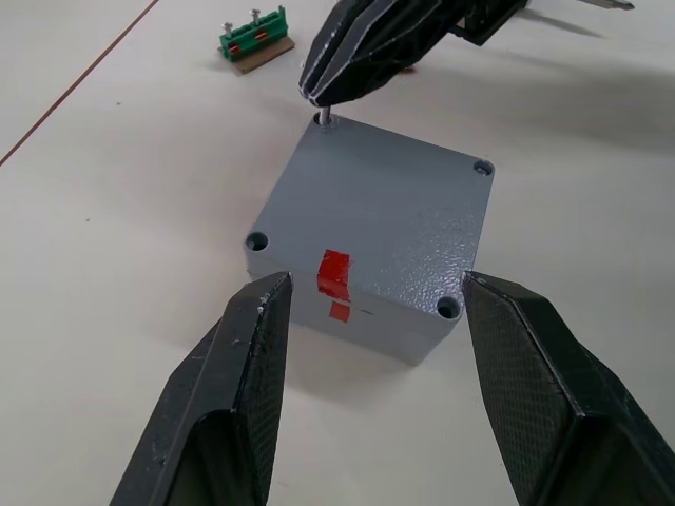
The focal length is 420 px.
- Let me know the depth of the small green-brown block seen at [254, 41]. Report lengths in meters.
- 0.259 meters
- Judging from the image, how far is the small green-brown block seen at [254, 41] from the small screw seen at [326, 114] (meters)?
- 0.133 meters
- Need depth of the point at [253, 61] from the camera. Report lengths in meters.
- 0.263 meters
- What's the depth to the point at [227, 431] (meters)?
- 0.057 meters
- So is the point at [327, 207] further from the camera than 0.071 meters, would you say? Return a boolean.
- true
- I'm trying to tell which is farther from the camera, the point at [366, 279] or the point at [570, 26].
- the point at [570, 26]
